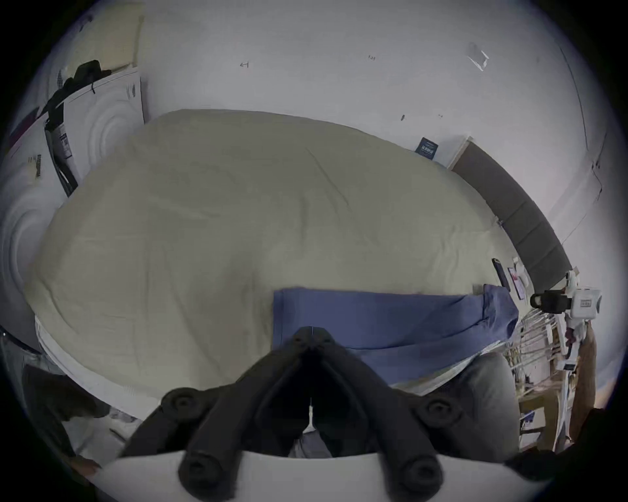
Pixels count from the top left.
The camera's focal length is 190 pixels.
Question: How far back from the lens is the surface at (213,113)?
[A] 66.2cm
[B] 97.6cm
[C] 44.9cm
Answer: [A]

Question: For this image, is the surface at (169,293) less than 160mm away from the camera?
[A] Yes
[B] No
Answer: [B]

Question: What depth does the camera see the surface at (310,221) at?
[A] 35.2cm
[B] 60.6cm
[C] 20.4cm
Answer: [A]

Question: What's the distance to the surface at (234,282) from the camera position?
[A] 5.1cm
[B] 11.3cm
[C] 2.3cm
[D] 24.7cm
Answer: [D]

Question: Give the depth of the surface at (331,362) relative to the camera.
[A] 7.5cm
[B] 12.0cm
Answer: [A]

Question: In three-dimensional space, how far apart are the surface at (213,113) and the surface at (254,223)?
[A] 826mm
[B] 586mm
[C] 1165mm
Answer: [A]

